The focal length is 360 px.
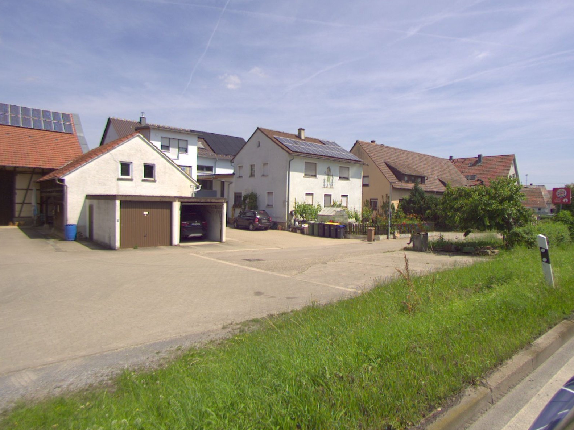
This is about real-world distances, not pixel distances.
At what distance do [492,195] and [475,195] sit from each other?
104 centimetres

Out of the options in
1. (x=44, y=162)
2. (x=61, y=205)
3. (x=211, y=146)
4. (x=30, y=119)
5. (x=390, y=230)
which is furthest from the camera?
(x=211, y=146)

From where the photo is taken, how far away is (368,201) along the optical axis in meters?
44.7

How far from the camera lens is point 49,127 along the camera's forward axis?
32.6 metres

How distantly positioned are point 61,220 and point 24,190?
11463mm

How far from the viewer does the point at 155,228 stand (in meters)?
18.1

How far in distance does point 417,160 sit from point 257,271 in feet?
151

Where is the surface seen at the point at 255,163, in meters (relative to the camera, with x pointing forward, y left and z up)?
(34.95, 3.08, 4.84)

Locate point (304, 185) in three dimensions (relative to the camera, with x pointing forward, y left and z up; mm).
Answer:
(32779, -1552, 2583)

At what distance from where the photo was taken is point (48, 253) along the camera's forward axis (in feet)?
51.3

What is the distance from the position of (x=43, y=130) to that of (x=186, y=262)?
1086 inches

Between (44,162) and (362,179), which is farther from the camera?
(362,179)

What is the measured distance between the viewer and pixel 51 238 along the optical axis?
21.1 m

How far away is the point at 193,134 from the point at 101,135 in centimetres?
1052

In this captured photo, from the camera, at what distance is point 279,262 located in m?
14.1

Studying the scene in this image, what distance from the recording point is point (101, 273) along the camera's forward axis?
1084 centimetres

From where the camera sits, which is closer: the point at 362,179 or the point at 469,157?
the point at 362,179

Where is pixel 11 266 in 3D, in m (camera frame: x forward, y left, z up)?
(11.83, 9.11, -1.65)

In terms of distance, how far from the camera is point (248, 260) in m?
14.6

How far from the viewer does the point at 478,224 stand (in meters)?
16.9

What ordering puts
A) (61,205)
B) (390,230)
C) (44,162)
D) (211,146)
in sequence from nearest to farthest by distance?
(61,205)
(390,230)
(44,162)
(211,146)

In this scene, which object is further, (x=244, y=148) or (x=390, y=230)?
(x=244, y=148)

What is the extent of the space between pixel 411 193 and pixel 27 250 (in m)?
34.7
